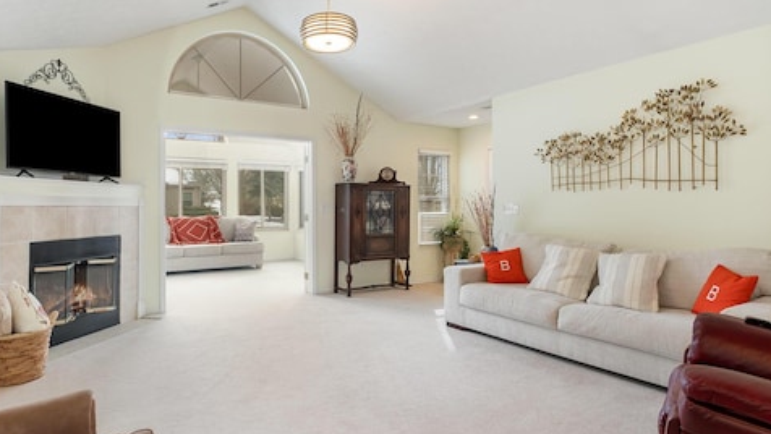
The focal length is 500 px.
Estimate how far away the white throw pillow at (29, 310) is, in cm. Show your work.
Endpoints: (14, 281), (24, 333)
Actual size ≈ 35.2 cm
Apparent size = √((24 - 14)² + (333 - 281)²) = 53 px
Depth = focal length · actual size / apparent size = 500 · 35.2 / 53 = 332.1 cm
